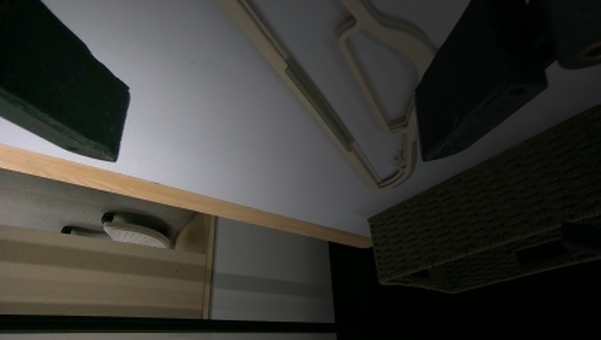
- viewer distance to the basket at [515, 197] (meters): 0.411
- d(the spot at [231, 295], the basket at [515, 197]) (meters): 1.348
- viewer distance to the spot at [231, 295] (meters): 1.468
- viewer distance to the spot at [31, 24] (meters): 0.066
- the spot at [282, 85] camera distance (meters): 0.310
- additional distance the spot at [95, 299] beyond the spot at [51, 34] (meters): 1.095
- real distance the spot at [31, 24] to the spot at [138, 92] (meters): 0.260
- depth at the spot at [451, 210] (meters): 0.474
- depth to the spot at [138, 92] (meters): 0.301
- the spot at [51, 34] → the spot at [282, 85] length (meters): 0.248
